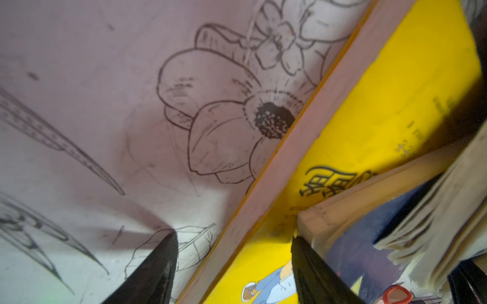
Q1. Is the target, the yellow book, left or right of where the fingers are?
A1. right

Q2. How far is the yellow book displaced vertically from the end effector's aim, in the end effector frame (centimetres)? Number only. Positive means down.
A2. -6.3

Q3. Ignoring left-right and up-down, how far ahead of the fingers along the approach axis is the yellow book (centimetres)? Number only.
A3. 2.0

